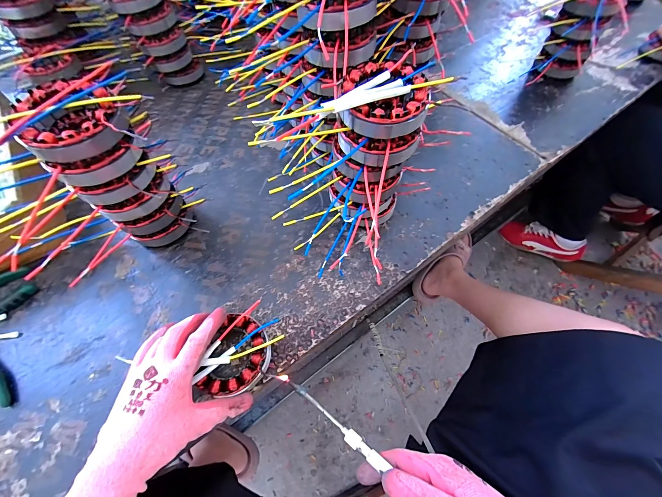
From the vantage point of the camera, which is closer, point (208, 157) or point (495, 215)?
point (208, 157)

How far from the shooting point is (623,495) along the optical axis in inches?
12.19

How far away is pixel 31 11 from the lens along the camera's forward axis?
0.46 metres

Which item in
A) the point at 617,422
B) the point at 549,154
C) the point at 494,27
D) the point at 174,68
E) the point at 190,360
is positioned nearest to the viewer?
the point at 190,360

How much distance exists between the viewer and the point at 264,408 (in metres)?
0.67

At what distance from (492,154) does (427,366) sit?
2.038 feet

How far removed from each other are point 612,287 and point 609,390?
773 millimetres

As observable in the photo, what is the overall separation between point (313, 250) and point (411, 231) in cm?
14.7

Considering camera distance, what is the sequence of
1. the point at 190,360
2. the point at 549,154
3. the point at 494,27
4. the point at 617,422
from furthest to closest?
the point at 494,27 > the point at 549,154 > the point at 617,422 > the point at 190,360

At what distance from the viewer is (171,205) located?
1.223 feet

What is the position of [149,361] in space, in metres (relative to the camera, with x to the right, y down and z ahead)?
(-0.175, 0.108, 0.272)

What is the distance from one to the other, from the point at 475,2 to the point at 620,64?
0.40m

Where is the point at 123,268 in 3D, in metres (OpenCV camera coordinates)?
(-0.288, 0.027, 0.392)

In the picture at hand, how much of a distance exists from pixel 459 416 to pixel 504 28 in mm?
876

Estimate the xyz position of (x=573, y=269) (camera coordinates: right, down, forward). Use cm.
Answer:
(78.2, 6.7, 91.4)

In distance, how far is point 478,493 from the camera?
8.59 inches

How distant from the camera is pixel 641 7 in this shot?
2.417 ft

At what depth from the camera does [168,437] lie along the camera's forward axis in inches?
9.42

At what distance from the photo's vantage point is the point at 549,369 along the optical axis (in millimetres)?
438

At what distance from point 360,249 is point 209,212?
0.24m

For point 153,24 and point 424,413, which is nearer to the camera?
point 153,24

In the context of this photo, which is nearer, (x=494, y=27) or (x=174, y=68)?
(x=174, y=68)

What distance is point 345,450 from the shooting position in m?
0.75
